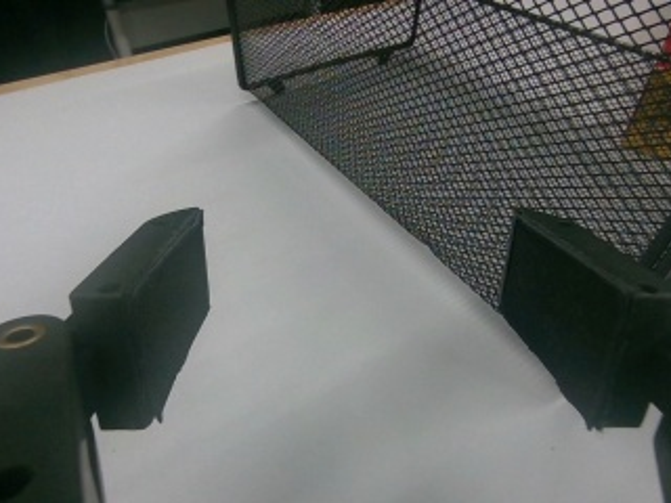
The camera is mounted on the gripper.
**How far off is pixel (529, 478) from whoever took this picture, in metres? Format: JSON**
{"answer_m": 0.154}

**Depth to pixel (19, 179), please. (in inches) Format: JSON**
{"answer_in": 11.4}

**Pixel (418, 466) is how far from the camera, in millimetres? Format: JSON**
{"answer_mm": 157}

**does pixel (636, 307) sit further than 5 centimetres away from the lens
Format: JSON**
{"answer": true}

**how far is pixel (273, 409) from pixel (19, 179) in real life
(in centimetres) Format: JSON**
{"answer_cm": 24.0}

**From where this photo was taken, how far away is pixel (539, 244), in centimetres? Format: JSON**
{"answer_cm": 9.3}

